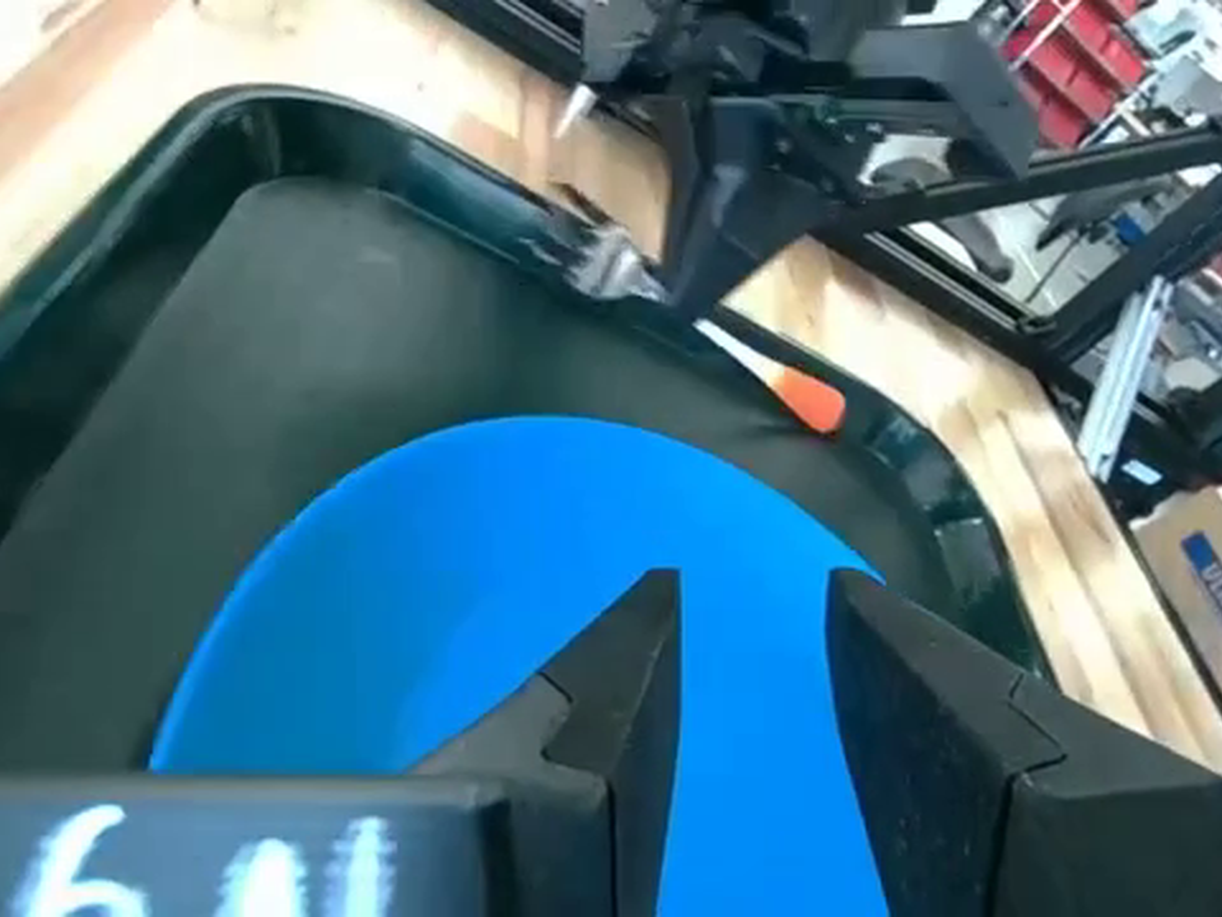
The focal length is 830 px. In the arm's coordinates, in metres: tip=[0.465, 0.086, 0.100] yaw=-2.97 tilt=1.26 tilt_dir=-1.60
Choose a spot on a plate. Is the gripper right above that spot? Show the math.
Plate: at (479, 587)
Going straight down, the gripper lands at: (453, 890)
Gap right in the image ≈ -0.012 m (measured in the arm's xy plane; from this camera angle, the point appears right of the landing spot)
Gap up in the image ≈ 0.072 m
Image right, in the arm's axes = (cos(yaw), sin(yaw)) = (cos(-2.97), sin(-2.97)) = (-0.985, -0.171)
Image up, in the arm's axes = (-sin(yaw), cos(yaw)) = (0.171, -0.985)
Move = gap right × image right + gap up × image up = -0.012 × (-0.985, -0.171) + 0.072 × (0.171, -0.985) = (0.024, -0.069) m
Goal = tip + move = (0.465, 0.086) + (0.024, -0.069) = (0.489, 0.017) m
Length of the move = √(0.024² + (-0.069)²) = 0.073 m
Lined up (within 0.02 m)? 0.073 ≥ 0.02, so no
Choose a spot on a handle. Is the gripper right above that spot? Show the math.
Handle: at (798, 398)
Going straight down, the gripper lands at: (453, 890)
Gap right in the image ≈ 0.109 m
Gap up in the image ≈ 0.238 m
Image right, in the arm's axes = (cos(yaw), sin(yaw)) = (cos(-2.97), sin(-2.97)) = (-0.985, -0.171)
Image up, in the arm's axes = (-sin(yaw), cos(yaw)) = (0.171, -0.985)
Move = gap right × image right + gap up × image up = 0.109 × (-0.985, -0.171) + 0.238 × (0.171, -0.985) = (-0.067, -0.253) m
Goal = tip + move = (0.465, 0.086) + (-0.067, -0.253) = (0.398, -0.167) m
Length of the move = √((-0.067)² + (-0.253)²) = 0.262 m
Lined up (within 0.02 m)? 0.262 ≥ 0.02, so no
